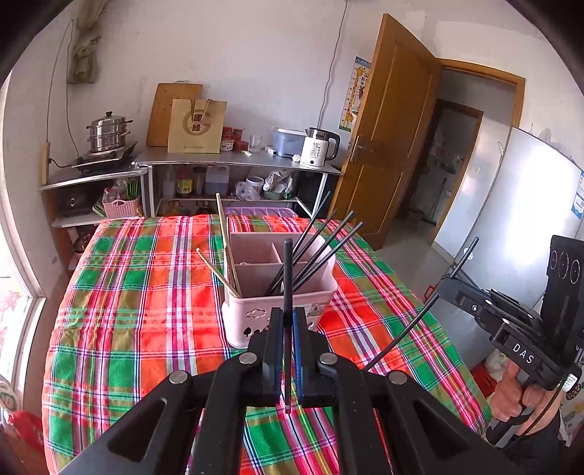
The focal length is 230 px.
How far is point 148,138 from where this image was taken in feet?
3.573

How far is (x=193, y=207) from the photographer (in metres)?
1.485

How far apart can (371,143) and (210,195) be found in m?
1.140

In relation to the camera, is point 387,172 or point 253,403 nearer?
point 253,403

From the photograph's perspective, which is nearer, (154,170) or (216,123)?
(154,170)

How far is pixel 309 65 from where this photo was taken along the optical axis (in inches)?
46.43

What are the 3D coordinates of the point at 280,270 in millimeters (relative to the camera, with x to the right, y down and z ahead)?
(-11, 20, 301)

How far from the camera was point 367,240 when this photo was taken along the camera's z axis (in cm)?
195.0

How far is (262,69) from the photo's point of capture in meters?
1.120

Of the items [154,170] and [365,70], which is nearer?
[154,170]

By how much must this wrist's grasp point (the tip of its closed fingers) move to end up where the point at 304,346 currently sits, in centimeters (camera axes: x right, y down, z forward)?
(0.6, 0.2, -4.5)

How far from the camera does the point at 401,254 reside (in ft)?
7.307

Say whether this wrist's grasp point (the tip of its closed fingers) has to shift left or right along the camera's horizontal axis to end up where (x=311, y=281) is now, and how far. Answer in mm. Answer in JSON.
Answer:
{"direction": "right", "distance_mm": 34}

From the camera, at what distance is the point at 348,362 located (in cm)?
7.6

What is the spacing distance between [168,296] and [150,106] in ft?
4.625

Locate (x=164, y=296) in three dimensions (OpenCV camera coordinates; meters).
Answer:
(-0.220, 0.071, 0.347)

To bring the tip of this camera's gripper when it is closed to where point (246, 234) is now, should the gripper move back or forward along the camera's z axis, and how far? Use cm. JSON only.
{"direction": "forward", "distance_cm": 18.0}

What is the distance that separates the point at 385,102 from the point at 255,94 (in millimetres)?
867

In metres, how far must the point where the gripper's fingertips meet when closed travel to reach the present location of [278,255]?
0.190

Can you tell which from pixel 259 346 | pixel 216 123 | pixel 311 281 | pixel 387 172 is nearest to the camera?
pixel 259 346

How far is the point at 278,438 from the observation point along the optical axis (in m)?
0.212

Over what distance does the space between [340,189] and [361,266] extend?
99.9 centimetres

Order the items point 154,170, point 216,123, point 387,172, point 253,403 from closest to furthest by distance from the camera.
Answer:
1. point 253,403
2. point 154,170
3. point 216,123
4. point 387,172

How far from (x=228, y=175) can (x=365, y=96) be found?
3.381ft

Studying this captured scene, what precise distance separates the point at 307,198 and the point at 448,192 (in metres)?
3.191

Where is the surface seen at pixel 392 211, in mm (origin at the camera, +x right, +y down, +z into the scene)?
(939, -402, 1874)

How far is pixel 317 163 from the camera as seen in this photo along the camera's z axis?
48.37 inches
